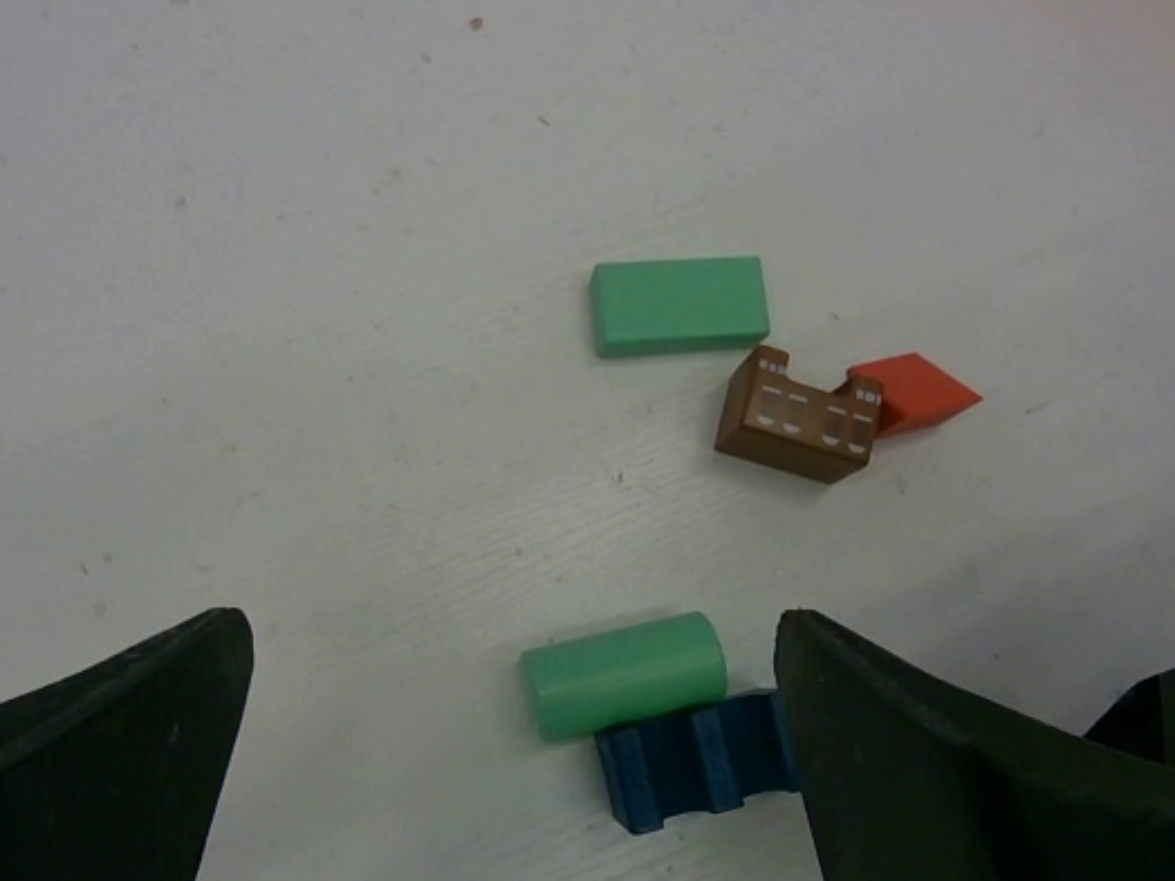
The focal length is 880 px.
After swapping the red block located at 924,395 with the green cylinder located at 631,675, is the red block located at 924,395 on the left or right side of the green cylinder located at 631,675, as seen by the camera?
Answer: left
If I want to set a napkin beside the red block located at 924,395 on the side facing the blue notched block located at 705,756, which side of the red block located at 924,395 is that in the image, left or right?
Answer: left
